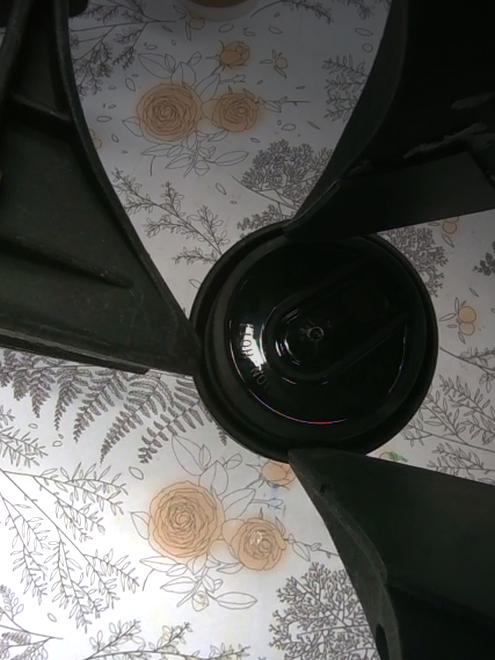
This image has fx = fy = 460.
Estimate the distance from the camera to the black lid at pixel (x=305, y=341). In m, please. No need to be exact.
0.15 metres
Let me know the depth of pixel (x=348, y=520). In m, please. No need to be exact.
0.09 metres
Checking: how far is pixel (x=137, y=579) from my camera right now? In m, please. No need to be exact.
0.23 metres
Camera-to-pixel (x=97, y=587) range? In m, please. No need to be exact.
0.23 metres
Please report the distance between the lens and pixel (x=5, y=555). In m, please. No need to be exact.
0.23 metres
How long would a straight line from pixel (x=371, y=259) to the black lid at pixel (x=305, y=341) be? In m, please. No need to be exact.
0.04 metres
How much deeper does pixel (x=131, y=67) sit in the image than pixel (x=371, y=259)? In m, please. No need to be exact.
0.13 metres
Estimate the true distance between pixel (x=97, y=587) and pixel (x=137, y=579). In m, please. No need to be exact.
0.02 metres
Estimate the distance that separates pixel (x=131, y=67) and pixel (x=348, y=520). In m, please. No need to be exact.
0.29 metres
